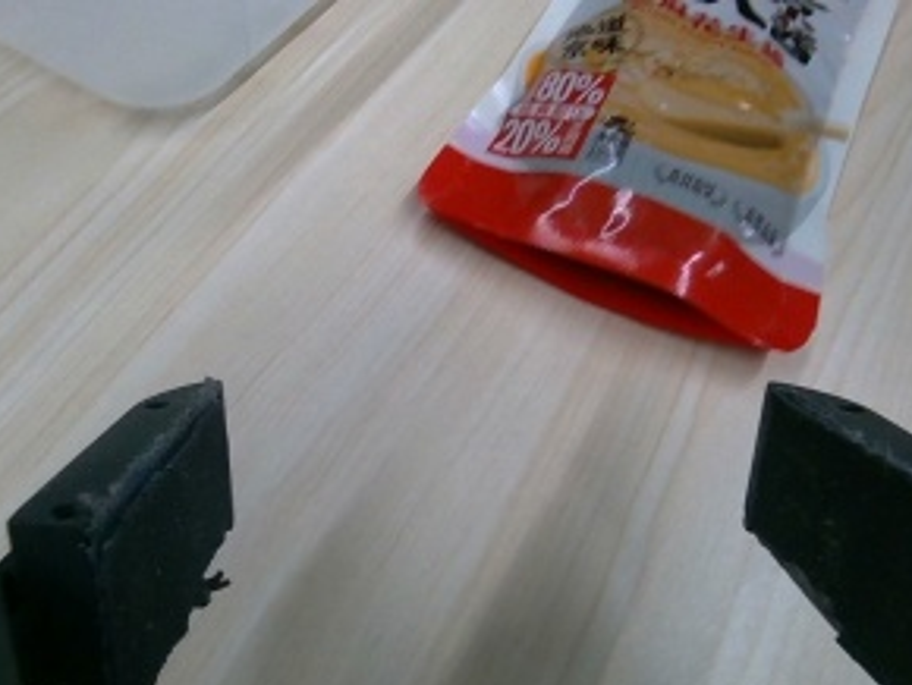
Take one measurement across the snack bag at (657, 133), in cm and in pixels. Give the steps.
Actual span ≈ 9.1 cm
Endpoints: (492, 91), (834, 178)
Span in pixels = √((834 − 492)² + (178 − 91)²) = 353 px
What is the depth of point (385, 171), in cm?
17.2
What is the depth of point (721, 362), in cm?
15.3
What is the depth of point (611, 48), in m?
0.172
